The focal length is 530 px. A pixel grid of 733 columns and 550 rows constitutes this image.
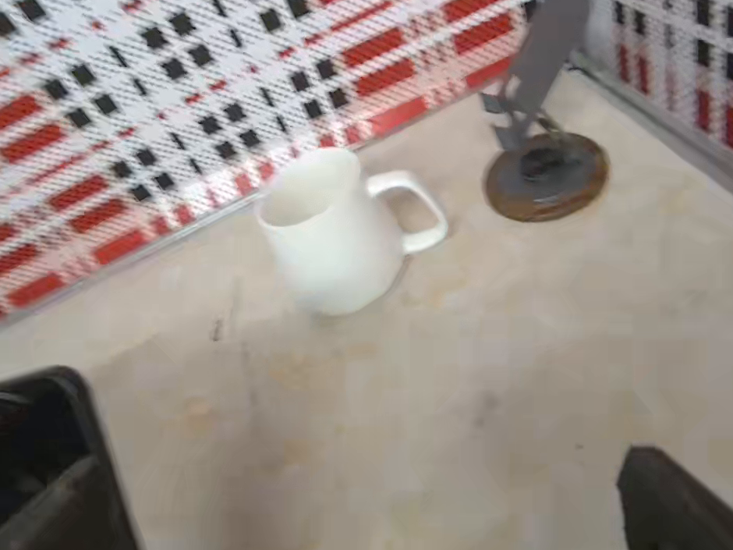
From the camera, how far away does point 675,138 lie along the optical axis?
44.8cm

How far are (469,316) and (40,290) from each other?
1.804ft

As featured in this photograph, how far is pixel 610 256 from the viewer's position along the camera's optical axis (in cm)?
34.0

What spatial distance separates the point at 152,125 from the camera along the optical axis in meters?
0.547

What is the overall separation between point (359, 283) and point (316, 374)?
0.065 metres

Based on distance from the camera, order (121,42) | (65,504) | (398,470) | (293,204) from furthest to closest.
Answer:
(121,42) → (293,204) → (398,470) → (65,504)

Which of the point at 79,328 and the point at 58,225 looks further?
the point at 58,225

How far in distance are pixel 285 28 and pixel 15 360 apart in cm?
40.6

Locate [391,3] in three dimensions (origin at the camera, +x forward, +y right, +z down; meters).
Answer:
(0.505, 0.026, -0.261)

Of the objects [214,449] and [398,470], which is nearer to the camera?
[398,470]

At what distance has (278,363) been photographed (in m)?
0.394

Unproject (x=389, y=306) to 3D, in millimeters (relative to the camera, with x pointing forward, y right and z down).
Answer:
(386, 17, 19)

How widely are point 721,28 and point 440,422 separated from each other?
331 millimetres

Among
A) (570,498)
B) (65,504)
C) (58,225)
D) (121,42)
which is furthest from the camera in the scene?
(58,225)

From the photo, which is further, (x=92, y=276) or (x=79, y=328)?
(x=92, y=276)

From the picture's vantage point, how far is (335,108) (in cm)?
57.0

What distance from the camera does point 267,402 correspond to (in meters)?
0.375

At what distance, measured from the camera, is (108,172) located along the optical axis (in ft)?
1.872

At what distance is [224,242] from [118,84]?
18.5 cm

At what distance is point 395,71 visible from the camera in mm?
551

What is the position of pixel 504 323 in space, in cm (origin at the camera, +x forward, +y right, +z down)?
(34.1, 8.8, 2.6)

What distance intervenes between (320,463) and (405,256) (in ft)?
0.484

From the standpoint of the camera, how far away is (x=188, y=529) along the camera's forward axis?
0.339 metres
